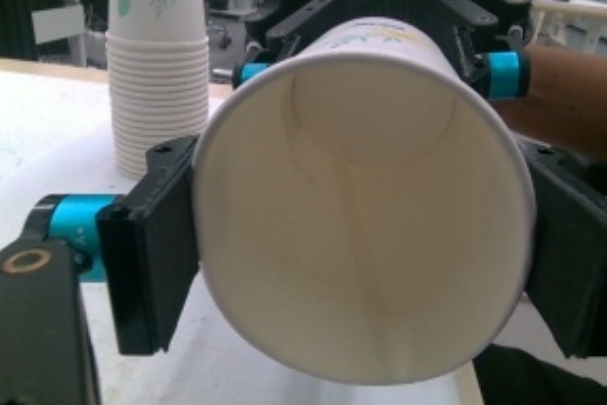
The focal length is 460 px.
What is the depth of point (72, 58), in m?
2.65
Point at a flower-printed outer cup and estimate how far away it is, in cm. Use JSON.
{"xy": [157, 11], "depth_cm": 29.3}
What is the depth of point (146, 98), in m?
0.31
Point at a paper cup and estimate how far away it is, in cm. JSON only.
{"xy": [365, 193], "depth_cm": 13.7}
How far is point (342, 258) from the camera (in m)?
0.12
